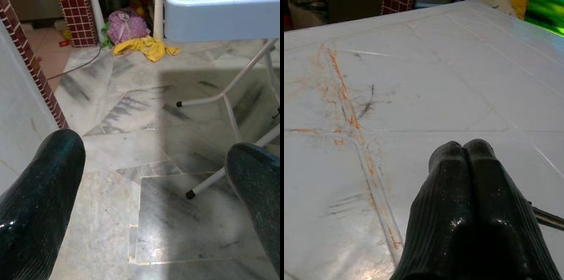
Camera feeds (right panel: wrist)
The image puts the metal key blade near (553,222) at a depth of 114 millimeters.
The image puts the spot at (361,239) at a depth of 100 millimeters.
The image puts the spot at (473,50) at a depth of 313 millimeters.
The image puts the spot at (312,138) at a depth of 132 millimeters.
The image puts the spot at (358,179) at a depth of 120 millimeters.
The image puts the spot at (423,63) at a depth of 232 millimeters.
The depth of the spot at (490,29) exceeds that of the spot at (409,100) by 272 millimeters.
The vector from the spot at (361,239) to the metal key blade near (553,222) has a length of 92 millimeters.
